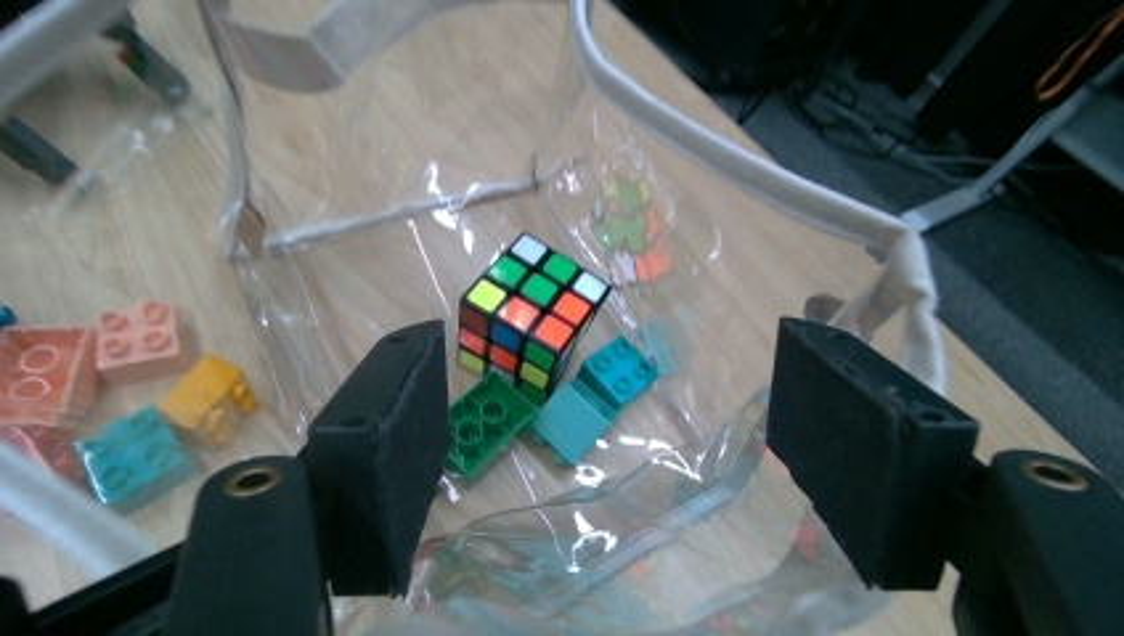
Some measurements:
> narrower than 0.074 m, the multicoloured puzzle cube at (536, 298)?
Yep.
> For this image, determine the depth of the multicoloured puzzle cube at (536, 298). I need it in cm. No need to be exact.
Roughly 28 cm.
